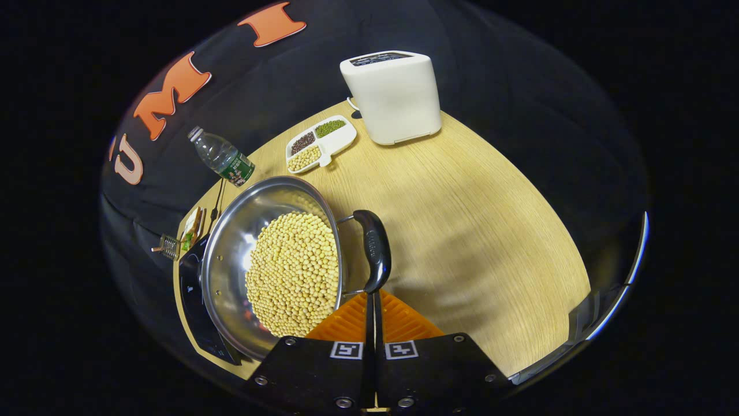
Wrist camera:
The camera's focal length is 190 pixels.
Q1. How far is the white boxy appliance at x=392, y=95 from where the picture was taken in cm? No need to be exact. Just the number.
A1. 19

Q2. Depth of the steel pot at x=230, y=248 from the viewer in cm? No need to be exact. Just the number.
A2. 25

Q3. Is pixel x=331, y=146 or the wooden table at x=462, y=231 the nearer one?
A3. wooden table at x=462, y=231

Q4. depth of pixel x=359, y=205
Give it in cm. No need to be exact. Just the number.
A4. 25

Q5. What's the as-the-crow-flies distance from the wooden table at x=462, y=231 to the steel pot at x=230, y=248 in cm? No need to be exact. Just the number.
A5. 35

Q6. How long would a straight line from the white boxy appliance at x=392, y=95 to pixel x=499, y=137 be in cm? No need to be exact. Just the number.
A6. 61

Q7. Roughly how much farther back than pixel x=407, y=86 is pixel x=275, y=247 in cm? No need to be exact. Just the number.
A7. 6

